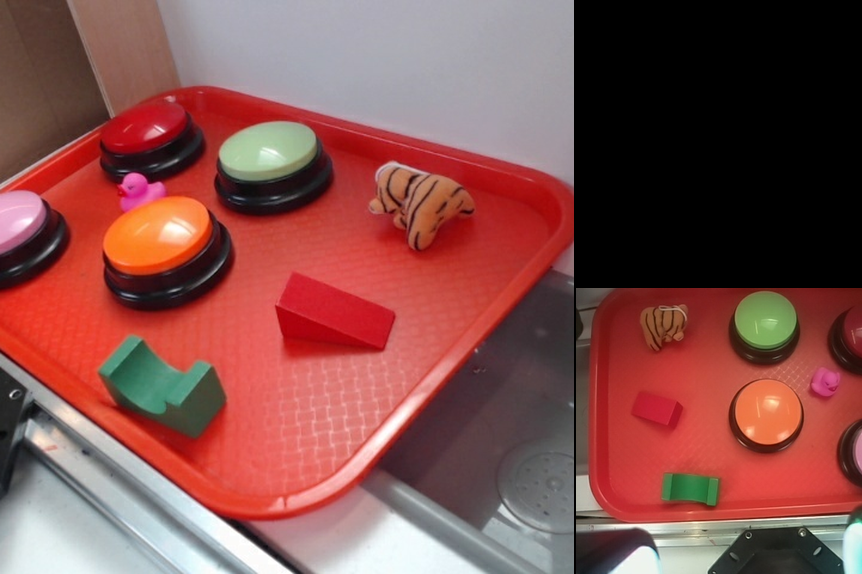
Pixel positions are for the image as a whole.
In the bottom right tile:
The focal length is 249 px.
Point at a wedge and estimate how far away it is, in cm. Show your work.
Pixel: (656, 409)
Edge pixels: (652, 422), (661, 397)
Size in pixels = sqrt((661 - 652)**2 + (422 - 397)**2) = 27 px
Physical size ~ 3.2 cm
Distance from the camera = focal length * physical size / size in pixels = 249 * 3.2 / 27 = 29.5 cm
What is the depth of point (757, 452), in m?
0.296
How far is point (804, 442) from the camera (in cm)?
29.8
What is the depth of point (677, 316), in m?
0.274
